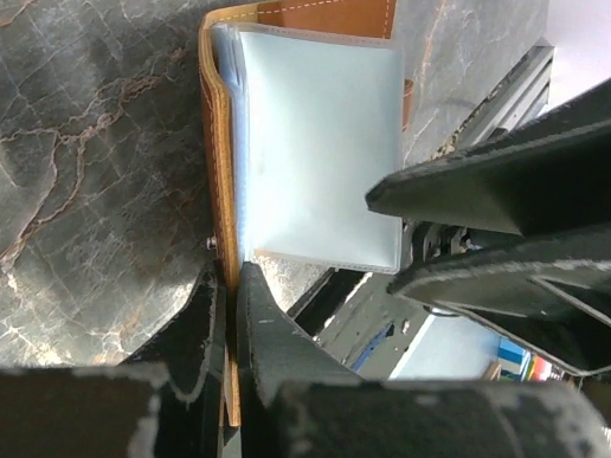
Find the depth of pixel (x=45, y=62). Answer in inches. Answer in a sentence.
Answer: From where the picture was taken, pixel (x=45, y=62) is about 5.0 inches away.
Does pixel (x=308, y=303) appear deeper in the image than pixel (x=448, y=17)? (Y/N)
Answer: N
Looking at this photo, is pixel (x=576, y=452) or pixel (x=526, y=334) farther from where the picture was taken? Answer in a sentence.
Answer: Seen from the camera, of pixel (x=576, y=452) and pixel (x=526, y=334) the further one is pixel (x=526, y=334).
